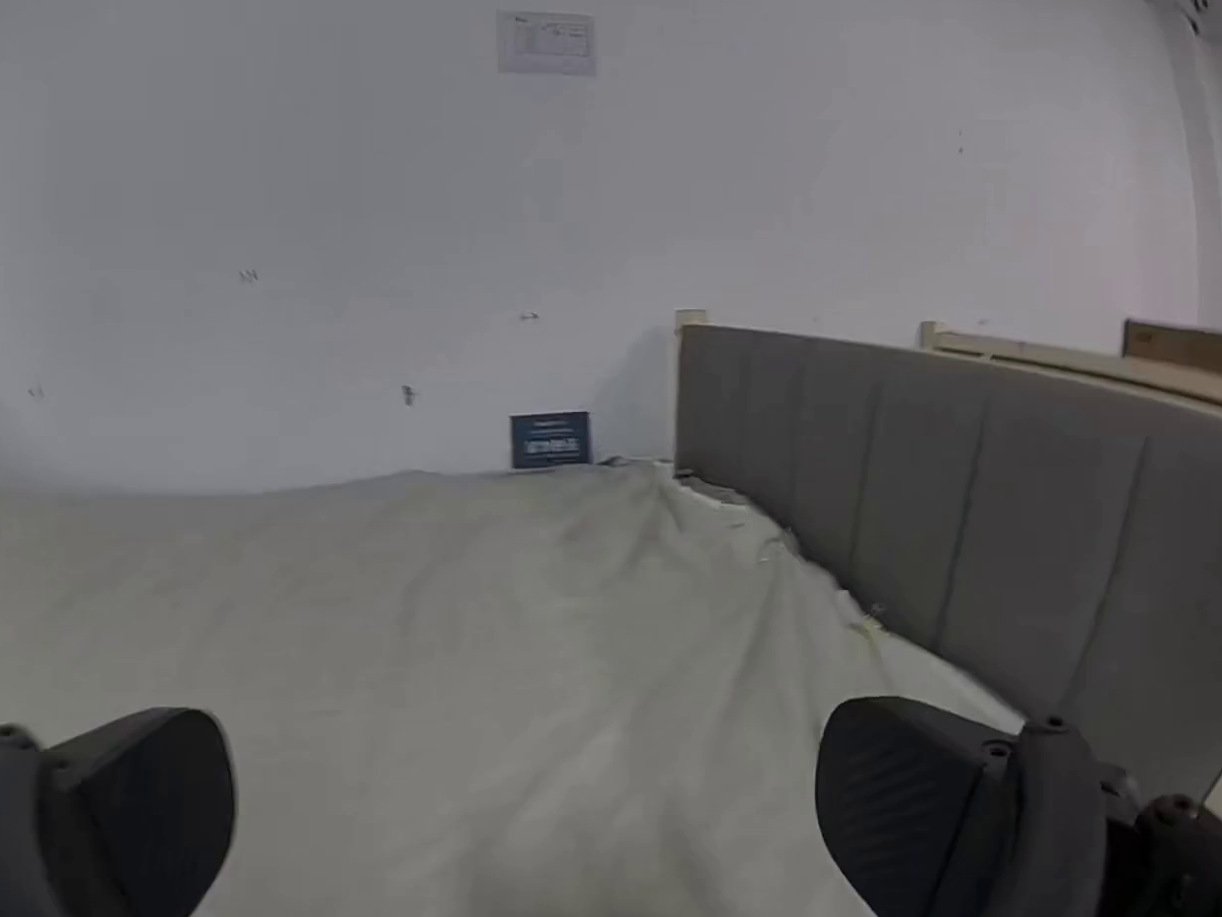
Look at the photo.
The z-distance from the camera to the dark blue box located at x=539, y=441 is 125 cm.
